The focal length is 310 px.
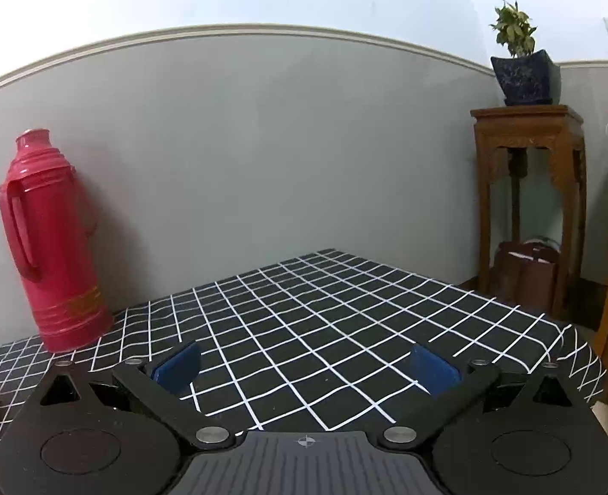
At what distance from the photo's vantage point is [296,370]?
31.2 centimetres

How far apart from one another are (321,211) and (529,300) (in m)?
0.658

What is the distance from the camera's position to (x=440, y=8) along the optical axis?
0.837 meters

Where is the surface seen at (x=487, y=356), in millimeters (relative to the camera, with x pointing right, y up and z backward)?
(182, -106, -266)

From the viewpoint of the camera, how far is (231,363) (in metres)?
0.338

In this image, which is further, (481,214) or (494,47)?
(494,47)

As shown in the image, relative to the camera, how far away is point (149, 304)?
54.7cm

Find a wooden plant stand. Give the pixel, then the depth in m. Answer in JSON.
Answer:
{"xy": [568, 212], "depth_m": 0.612}

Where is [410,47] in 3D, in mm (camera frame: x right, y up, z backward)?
(316, 602, -784)

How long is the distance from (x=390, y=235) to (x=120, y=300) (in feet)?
2.184

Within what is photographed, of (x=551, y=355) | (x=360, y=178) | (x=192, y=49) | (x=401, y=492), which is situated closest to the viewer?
(x=401, y=492)

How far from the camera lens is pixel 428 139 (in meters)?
0.854

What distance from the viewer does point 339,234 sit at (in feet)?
2.484

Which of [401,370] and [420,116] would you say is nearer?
[401,370]

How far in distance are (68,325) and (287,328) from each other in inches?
13.69

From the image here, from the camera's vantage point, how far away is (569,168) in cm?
58.4

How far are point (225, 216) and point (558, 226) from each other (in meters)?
1.132

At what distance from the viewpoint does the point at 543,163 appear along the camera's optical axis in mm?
897
